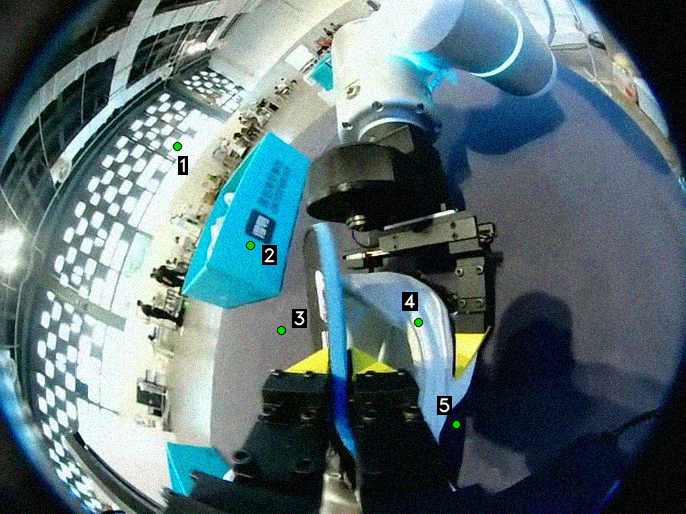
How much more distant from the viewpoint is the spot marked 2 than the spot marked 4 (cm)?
roughly 23.9 centimetres
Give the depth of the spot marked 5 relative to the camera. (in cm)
roughly 13.2 centimetres
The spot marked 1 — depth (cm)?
roughly 589.8 centimetres
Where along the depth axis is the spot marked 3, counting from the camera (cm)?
roughly 34.8 centimetres
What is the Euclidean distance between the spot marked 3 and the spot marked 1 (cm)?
roughly 923.6 centimetres
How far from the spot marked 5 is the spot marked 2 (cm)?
roughly 38.0 centimetres
